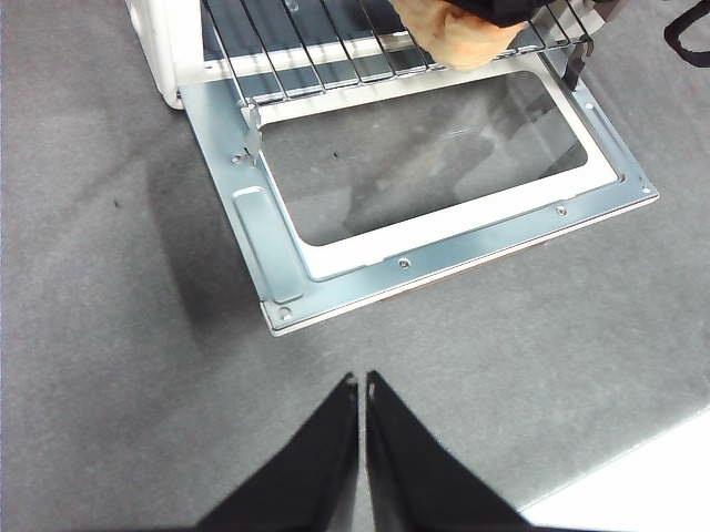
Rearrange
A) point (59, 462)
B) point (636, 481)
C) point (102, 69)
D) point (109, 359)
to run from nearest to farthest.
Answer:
1. point (59, 462)
2. point (109, 359)
3. point (636, 481)
4. point (102, 69)

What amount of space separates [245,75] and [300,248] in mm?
121

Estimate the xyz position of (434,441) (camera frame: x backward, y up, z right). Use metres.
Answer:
(-0.086, -0.030, 0.012)

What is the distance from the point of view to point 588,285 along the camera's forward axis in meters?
0.371

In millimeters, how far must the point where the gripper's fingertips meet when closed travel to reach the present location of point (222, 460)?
173

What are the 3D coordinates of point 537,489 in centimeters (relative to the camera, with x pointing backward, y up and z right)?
(-30.3, -13.3, 10.4)

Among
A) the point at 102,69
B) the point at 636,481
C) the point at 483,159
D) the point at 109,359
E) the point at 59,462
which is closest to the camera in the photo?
the point at 59,462

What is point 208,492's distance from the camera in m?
0.261

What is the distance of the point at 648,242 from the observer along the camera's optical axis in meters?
0.400

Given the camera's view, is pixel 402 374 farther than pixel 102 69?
No

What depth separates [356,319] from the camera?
12.47 inches

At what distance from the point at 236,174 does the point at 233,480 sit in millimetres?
167

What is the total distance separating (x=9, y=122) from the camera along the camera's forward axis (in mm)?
312

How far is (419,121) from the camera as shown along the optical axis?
1.284 feet

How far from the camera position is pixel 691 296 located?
0.389 metres

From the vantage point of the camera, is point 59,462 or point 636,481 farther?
point 636,481

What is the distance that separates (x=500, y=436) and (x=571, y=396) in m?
0.060

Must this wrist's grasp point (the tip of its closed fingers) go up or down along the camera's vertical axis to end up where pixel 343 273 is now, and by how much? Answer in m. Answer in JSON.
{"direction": "up", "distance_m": 0.023}

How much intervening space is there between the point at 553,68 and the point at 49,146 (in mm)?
362

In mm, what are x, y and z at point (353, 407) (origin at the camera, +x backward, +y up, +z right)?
(-99, -28, -2)

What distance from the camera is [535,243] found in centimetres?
32.1

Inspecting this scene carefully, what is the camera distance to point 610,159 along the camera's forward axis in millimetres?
366

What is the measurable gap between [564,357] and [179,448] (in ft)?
0.810

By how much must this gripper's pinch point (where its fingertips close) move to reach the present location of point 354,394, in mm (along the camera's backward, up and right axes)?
(26, 0, -2)

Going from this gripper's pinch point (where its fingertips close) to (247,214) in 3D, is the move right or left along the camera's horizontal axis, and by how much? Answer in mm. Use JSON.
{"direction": "left", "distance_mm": 64}

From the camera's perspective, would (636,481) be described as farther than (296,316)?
Yes

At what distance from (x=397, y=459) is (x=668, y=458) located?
13.08 inches
